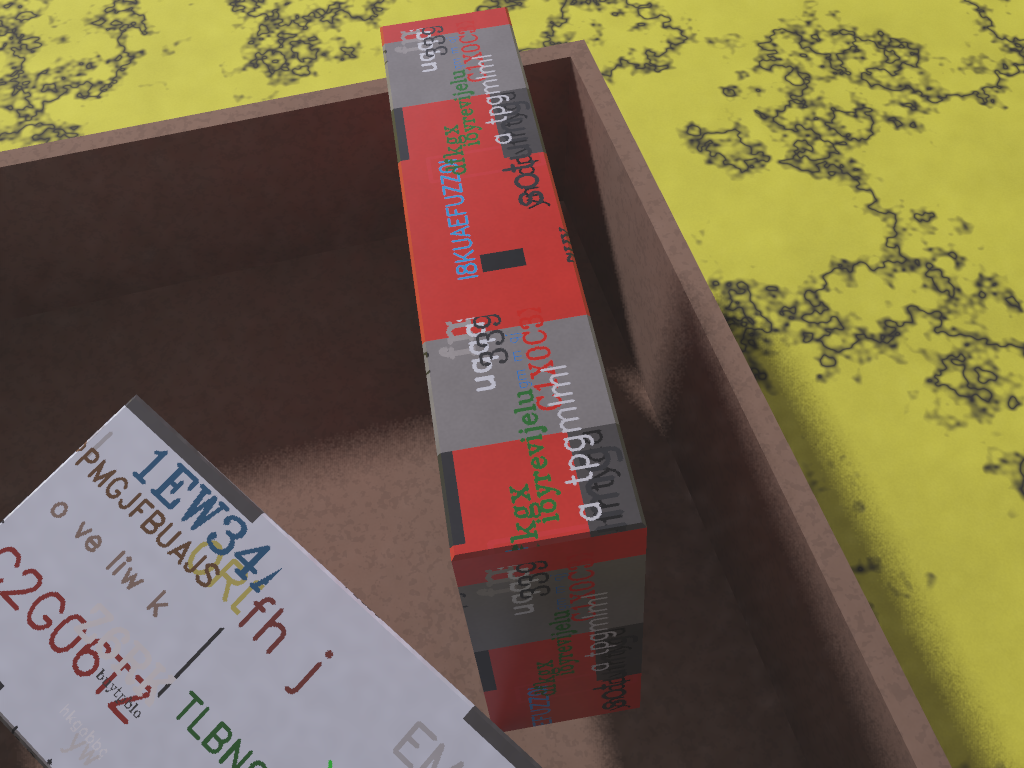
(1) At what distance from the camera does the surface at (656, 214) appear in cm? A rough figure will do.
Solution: 34 cm
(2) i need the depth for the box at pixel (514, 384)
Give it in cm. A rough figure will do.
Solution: 23 cm
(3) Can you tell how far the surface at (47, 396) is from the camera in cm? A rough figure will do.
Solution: 39 cm
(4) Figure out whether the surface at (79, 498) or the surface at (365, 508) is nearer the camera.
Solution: the surface at (79, 498)
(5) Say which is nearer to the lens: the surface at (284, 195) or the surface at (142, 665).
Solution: the surface at (142, 665)
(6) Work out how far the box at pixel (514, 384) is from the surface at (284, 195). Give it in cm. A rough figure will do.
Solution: 20 cm
